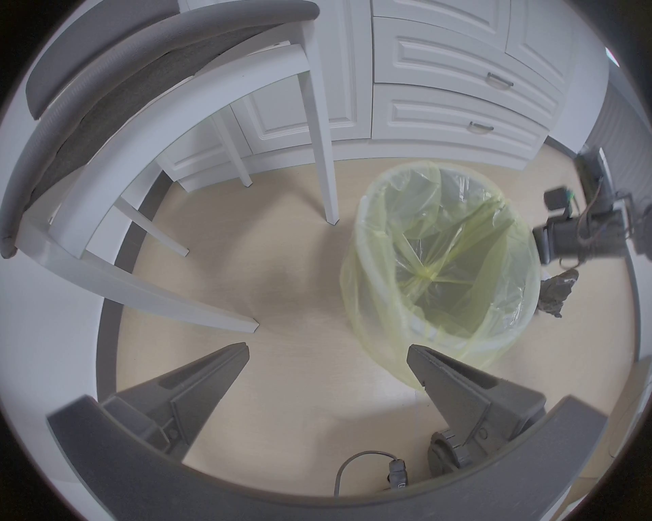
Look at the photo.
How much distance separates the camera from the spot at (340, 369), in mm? 319 millimetres from the camera.
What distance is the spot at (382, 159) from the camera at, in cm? I'd estimate 56.5 centimetres.
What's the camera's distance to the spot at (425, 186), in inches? That's 8.0 inches.
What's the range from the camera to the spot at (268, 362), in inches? Somewhere near 13.3 inches.
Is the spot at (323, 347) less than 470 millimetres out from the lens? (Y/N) Y
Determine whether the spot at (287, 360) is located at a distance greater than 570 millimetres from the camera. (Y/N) N
